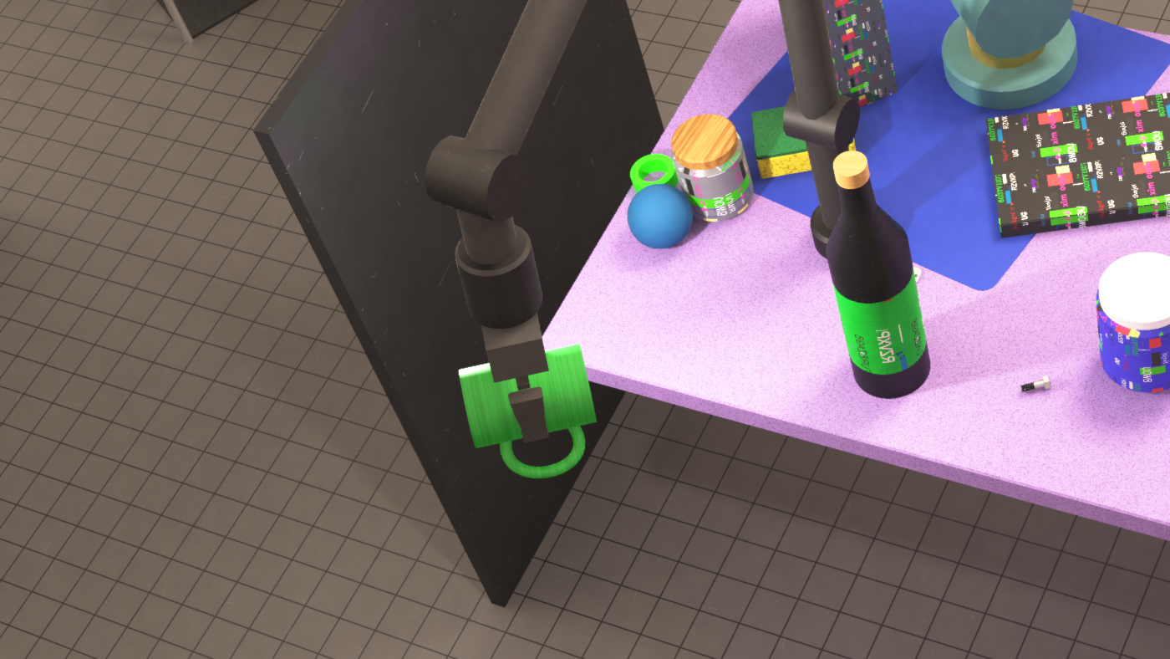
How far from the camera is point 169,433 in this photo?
316.7 cm

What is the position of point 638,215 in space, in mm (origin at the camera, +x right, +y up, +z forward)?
(55, 118, 2291)

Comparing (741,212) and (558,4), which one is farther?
(741,212)

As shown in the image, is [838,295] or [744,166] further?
[744,166]

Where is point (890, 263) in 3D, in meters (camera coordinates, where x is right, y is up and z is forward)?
(0.277, 0.059, 2.002)

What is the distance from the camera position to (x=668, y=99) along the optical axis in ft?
10.99

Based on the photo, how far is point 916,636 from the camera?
2688 mm

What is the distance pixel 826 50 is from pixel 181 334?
1496mm

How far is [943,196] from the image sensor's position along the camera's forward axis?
2.29 m

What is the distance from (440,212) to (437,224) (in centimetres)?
1.5

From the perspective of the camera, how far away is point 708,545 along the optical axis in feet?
9.31

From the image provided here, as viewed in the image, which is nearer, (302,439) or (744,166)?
(744,166)

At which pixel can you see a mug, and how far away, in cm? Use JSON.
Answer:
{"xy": [558, 407], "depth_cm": 179.6}

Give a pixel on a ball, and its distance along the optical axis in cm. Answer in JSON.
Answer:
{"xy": [659, 216], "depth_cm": 228.1}

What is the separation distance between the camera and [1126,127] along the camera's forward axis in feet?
7.42

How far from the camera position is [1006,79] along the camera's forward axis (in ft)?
7.62

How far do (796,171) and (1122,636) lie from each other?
727mm

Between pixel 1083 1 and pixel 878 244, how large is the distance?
142.9 centimetres

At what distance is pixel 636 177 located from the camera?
2.38 m
